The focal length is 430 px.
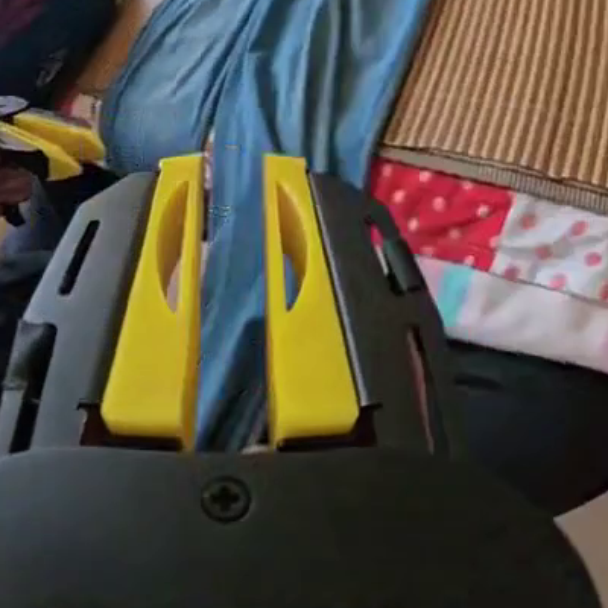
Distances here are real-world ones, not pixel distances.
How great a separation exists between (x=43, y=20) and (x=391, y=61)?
727 mm

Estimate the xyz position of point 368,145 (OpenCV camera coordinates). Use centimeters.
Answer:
(5.9, -13.4, 35.5)

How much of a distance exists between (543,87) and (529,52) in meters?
0.037

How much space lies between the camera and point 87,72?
2.430 ft

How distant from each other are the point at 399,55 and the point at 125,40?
2.042 ft

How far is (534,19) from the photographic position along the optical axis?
285 millimetres

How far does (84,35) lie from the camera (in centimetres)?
69.2

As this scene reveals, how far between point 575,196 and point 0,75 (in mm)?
964

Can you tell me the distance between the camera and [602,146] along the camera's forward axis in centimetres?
25.9

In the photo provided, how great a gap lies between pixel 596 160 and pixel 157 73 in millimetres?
582

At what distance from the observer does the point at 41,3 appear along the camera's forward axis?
57.5 centimetres

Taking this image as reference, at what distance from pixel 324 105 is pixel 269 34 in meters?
0.145

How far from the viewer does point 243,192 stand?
0.433 m

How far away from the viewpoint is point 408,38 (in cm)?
34.1

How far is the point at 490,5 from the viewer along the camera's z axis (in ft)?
1.009

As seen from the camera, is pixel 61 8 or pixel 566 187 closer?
pixel 566 187

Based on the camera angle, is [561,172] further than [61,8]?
No

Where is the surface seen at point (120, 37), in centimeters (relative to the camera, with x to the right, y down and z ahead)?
(-36.6, -52.8, 69.2)

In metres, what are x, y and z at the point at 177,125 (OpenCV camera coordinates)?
(-0.164, -0.229, 0.507)

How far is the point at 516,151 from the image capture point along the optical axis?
294mm

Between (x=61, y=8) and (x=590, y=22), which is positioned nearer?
(x=590, y=22)
